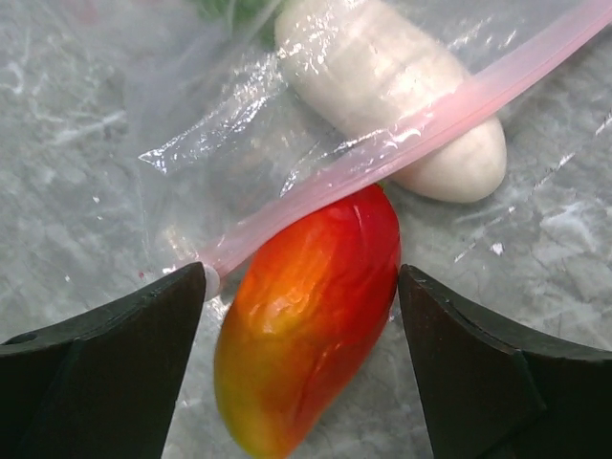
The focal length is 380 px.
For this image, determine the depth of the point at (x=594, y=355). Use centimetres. 6.4
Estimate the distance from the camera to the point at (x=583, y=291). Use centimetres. 16.8
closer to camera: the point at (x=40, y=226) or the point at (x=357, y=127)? point at (x=357, y=127)
